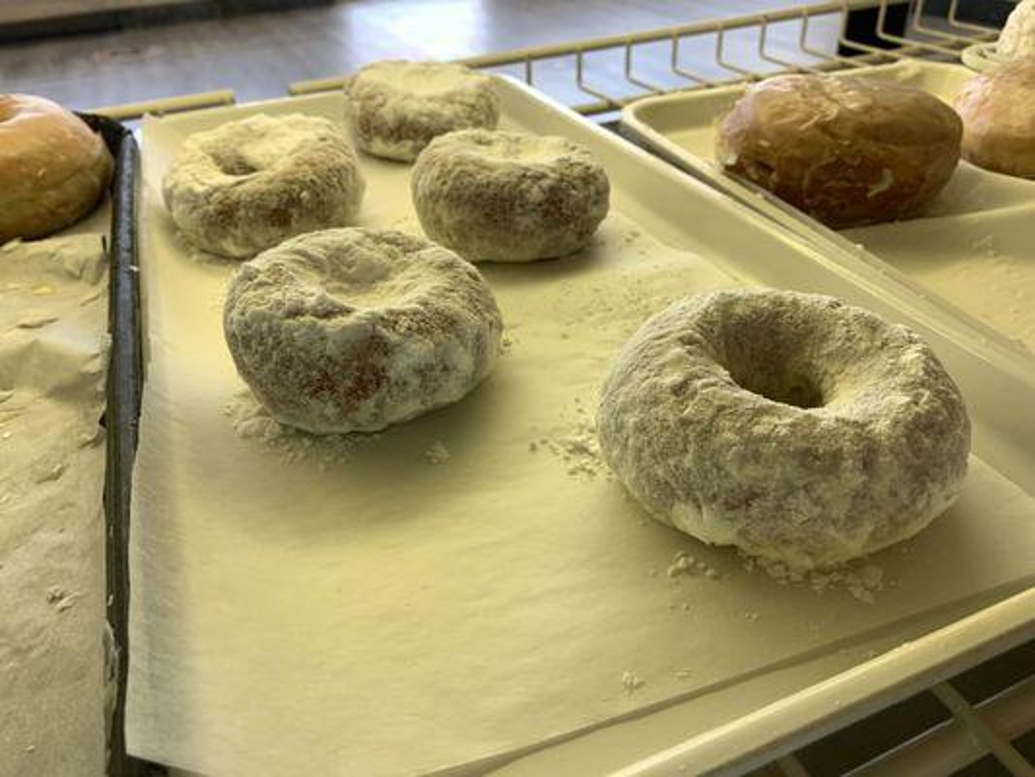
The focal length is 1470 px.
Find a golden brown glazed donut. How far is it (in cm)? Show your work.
Position in the image: (841, 146)
Opposite edges: (719, 133), (958, 158)
Size in the image = √((958 - 719)² + (158 - 133)²) = 240 px
Actual size ≈ 9.0 cm
Distance = focal length · actual size / size in the image = 1470 · 9.0 / 240 = 55.1 cm
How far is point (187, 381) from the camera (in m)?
0.472
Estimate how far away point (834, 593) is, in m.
0.385
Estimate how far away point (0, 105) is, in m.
0.618
